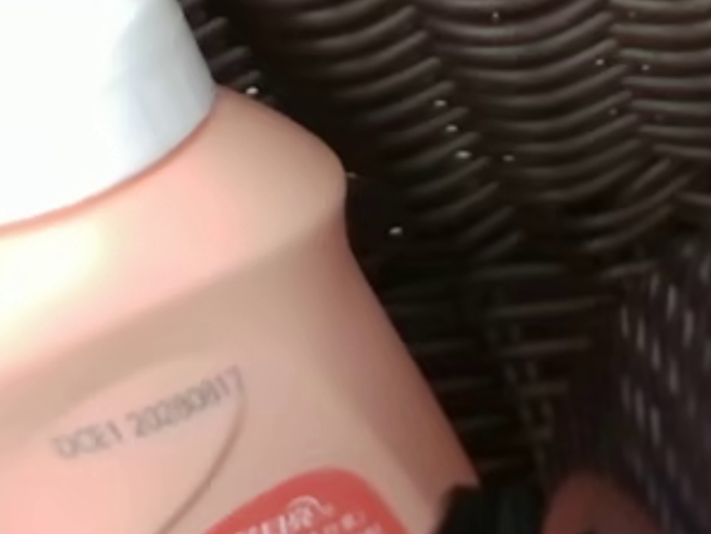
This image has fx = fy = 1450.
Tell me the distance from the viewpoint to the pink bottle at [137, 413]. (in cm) 13.3cm from the camera.
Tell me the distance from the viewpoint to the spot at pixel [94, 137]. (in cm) 12.6cm from the camera.
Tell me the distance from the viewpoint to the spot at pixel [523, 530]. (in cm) 10.9cm from the camera.
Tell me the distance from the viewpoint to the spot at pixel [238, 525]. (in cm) 13.9cm from the camera.
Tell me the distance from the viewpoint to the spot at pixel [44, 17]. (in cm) 12.5cm from the camera.
